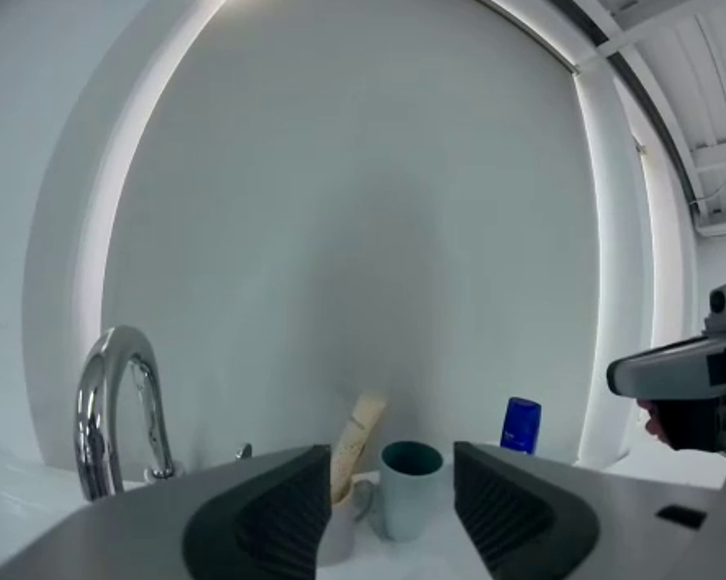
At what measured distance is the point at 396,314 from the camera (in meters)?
0.470

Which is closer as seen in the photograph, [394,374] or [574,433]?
[394,374]

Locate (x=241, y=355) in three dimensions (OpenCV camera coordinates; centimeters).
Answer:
(-20.1, 10.1, 37.8)

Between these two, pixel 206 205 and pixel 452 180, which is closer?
pixel 206 205

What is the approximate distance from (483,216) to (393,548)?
67.1 cm

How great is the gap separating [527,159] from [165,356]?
1018 millimetres

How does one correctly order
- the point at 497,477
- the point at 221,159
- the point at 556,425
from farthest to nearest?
1. the point at 556,425
2. the point at 221,159
3. the point at 497,477

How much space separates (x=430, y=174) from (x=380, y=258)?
0.779 feet

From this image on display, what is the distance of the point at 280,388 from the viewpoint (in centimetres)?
39.2

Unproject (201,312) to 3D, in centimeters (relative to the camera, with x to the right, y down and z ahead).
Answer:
(-25.8, 3.0, 36.6)

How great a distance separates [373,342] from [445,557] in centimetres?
35.7

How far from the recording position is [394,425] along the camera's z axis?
0.450 meters

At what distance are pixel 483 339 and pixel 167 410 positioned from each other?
0.657 metres

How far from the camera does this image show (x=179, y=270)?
14.15 inches

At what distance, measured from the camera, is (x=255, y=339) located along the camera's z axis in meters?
0.388

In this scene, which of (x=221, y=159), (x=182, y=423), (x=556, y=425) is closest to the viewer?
(x=182, y=423)

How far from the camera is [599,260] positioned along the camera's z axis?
2.564 feet

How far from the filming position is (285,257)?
0.414 metres

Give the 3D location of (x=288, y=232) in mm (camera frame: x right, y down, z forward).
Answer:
(-126, -98, 419)

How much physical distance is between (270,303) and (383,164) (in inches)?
13.57

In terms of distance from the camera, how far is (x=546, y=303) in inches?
24.89

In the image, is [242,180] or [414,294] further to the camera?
[414,294]

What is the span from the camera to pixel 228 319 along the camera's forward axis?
37.8 cm
